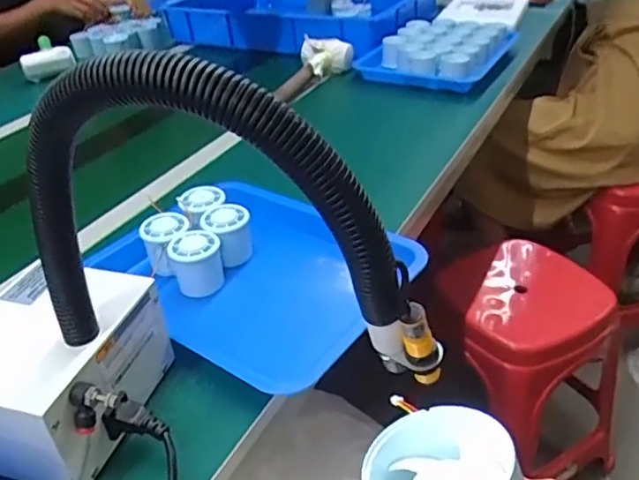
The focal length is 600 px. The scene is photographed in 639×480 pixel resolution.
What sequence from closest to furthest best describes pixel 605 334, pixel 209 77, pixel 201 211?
pixel 209 77
pixel 201 211
pixel 605 334

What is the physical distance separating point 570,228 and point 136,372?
4.945 feet

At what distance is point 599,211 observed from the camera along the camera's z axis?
131.9cm

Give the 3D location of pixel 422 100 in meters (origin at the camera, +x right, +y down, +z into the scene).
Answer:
(0.200, -0.272, 1.157)

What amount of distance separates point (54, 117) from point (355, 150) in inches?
40.62

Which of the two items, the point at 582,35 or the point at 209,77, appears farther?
the point at 582,35

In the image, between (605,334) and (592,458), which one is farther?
(592,458)

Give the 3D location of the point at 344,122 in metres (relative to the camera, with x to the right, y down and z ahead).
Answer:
(0.054, -0.253, 1.276)

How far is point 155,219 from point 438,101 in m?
0.669

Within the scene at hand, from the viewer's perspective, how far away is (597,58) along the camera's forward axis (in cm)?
133.3

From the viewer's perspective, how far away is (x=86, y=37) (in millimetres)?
1453

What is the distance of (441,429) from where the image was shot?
0.219 m

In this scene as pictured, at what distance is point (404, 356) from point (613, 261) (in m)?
1.117

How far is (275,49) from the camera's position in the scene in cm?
138.9

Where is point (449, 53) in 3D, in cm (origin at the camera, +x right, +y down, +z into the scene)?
(24.9, -35.7, 113.8)

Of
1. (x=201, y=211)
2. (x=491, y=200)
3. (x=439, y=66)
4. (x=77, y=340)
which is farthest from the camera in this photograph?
(x=491, y=200)

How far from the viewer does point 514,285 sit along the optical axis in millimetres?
1073

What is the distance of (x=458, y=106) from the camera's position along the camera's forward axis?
116.0 cm

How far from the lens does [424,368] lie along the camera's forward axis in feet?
1.275

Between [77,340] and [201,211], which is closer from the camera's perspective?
[77,340]

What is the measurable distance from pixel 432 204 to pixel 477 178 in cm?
15.4

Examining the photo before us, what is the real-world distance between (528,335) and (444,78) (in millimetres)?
492

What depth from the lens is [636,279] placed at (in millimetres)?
1729
